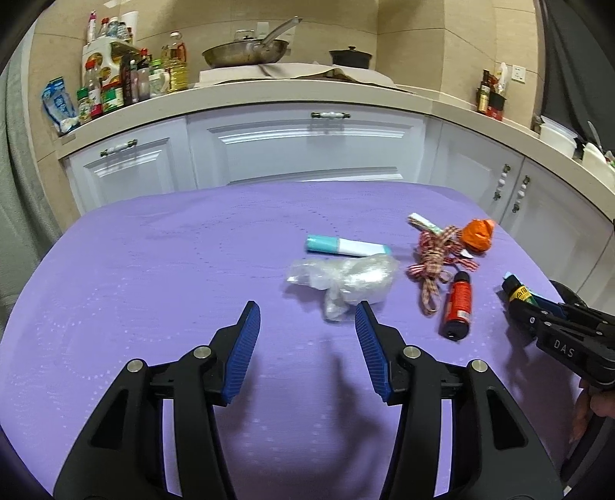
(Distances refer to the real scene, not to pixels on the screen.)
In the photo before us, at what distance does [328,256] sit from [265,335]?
4.17 inches

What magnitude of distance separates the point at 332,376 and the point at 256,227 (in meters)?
0.191

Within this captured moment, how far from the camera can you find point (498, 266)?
22.8 centimetres

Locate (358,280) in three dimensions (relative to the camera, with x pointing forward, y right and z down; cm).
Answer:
(16.0, 3.4, 2.2)

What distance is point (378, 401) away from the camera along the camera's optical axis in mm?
128

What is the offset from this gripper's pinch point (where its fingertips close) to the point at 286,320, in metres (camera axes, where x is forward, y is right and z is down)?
(0.049, -0.018, 0.022)

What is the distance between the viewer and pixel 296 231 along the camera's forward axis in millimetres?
273

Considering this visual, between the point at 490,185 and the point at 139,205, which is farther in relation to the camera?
the point at 490,185

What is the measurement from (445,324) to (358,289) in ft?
0.272

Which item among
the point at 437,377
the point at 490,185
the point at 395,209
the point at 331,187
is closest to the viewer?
the point at 437,377

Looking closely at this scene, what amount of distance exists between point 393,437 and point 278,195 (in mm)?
321

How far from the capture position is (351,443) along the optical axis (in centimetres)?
10.6

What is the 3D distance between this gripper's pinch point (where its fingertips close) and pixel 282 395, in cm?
6.2

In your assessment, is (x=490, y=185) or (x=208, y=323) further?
(x=490, y=185)

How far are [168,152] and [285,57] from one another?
805 mm

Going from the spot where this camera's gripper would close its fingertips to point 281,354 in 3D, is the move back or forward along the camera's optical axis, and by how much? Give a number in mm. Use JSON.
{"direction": "forward", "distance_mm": 26}

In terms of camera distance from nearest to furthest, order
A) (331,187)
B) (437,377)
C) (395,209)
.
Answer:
(437,377) < (395,209) < (331,187)

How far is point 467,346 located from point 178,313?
9.72 inches

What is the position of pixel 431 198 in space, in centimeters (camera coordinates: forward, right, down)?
(35.2, 20.2, -8.3)

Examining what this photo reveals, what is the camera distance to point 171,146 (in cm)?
50.7

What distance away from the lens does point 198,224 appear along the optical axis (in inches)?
11.03

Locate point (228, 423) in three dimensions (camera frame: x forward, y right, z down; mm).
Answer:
(112, -51, 109)

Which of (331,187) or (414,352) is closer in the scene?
(414,352)

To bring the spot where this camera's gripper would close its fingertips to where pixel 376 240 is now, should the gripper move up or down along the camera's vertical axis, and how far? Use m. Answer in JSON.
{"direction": "up", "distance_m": 0.044}

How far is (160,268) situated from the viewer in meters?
0.215

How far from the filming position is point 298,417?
0.393 feet

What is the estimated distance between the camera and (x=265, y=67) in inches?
22.84
